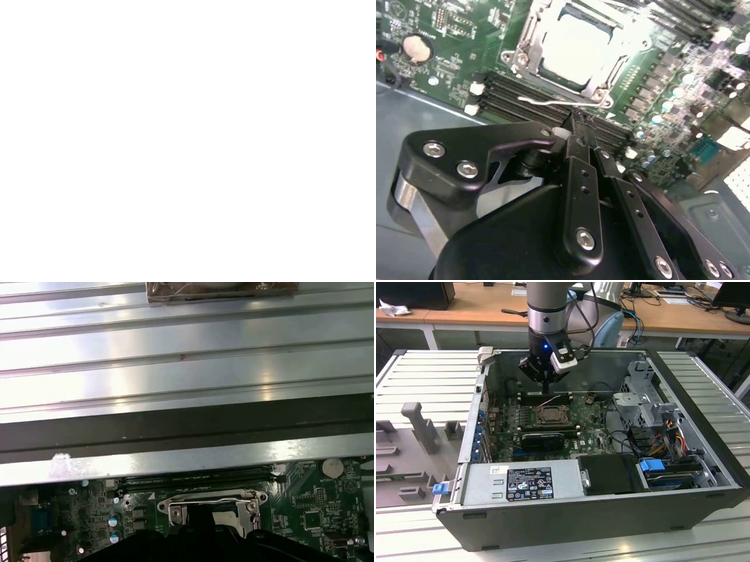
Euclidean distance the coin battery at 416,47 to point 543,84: 10.3 cm
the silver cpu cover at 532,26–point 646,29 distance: 8.4 cm
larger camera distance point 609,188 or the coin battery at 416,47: the coin battery at 416,47
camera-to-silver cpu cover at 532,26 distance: 16.9 cm
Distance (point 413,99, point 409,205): 16.0 cm
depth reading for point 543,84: 19.7 cm
